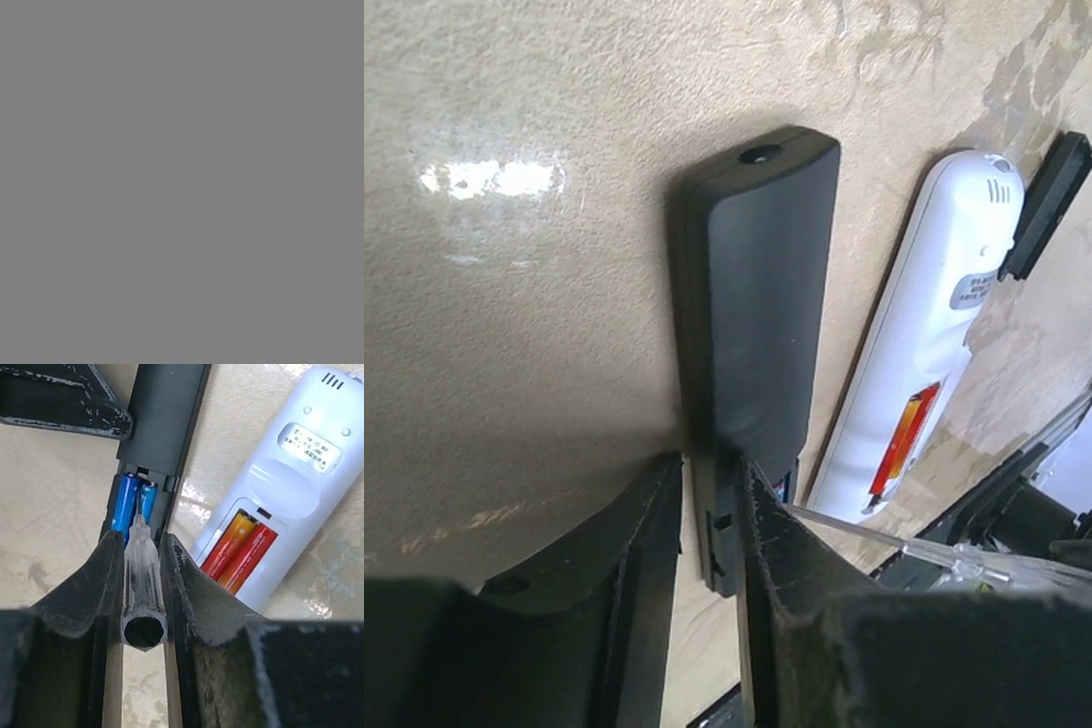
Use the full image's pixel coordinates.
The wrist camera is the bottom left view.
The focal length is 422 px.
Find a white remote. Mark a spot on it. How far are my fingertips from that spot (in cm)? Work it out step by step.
Where the fingertips would meet: pixel (145, 541), depth ≈ 14.9 cm
White remote: pixel (310, 474), depth ≈ 18.1 cm
Ahead = object depth − fingertip depth = 18.1 − 14.9 = 3.2 cm
Right of the fingertips ≈ 7.1 cm
Down from the fingertips ≈ -2.5 cm
Total distance = √(ahead² + right² + down²) = √(3.2² + 7.1² + (-2.5)²) = 8.2 cm
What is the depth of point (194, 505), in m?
0.229
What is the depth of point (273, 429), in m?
0.190
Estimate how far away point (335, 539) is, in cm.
19.7
